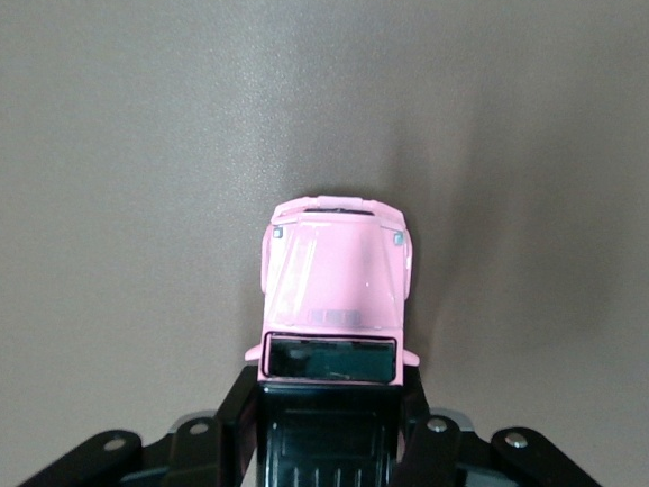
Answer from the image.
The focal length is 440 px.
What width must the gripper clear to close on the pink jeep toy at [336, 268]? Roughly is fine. I'd say 2 inches.
